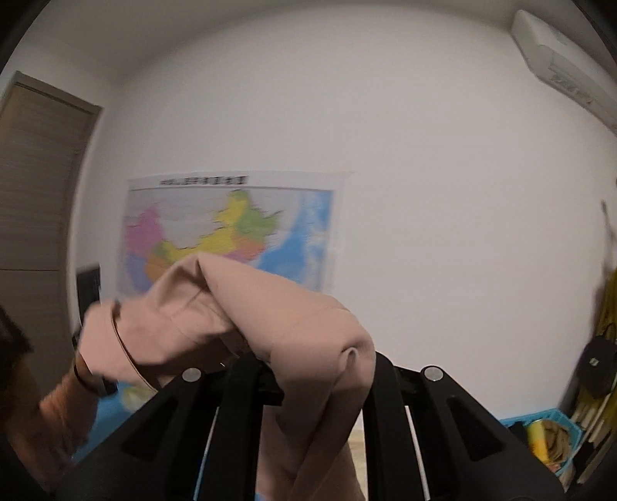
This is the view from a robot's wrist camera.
Measured from the camera, the closer of pixel (473, 305) and pixel (276, 107) is pixel (473, 305).
Measured from the camera, the closer of pixel (129, 108) and pixel (308, 286) is pixel (308, 286).
Measured from the camera, the closer of pixel (218, 147) and pixel (500, 269) is pixel (500, 269).
Going straight from pixel (500, 269) to pixel (308, 286) covers 19.2 inches.
The z-distance from the camera to pixel (247, 102) is 26.9 inches.
Pixel (218, 147) lies at a distance from pixel (247, 102) of about 7.5 inches.
